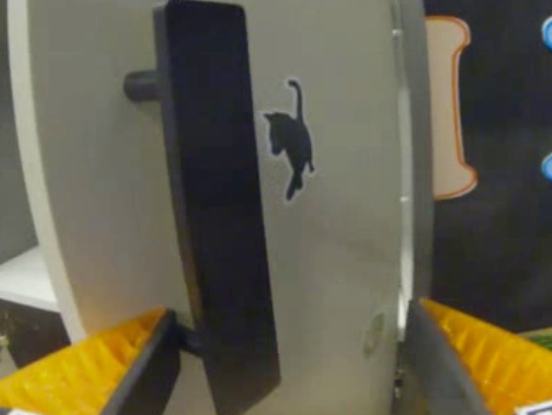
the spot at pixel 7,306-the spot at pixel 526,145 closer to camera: The spot at pixel 7,306.
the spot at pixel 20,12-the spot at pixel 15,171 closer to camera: The spot at pixel 20,12.
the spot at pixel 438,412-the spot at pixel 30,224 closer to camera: The spot at pixel 438,412.
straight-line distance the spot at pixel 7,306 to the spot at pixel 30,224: 14.4 cm.
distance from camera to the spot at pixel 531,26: 55.8 cm.
